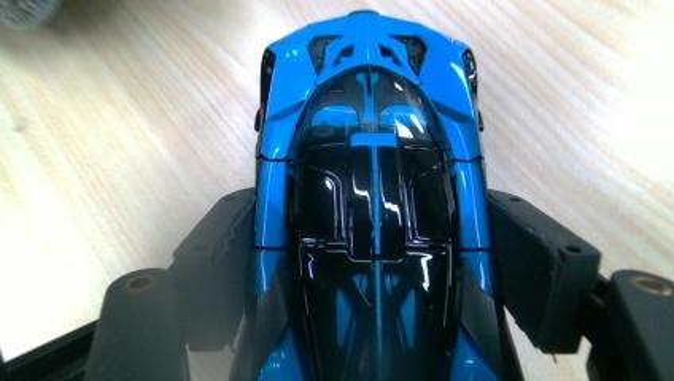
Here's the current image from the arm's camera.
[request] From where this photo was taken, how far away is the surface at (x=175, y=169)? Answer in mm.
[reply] 128 mm
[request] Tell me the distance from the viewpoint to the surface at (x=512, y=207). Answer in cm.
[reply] 8.0 cm
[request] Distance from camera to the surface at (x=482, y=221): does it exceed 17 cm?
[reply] no
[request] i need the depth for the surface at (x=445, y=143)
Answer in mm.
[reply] 83 mm
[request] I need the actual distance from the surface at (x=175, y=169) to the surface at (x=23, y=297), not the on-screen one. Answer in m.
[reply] 0.065 m
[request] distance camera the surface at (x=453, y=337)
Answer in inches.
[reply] 2.8 in
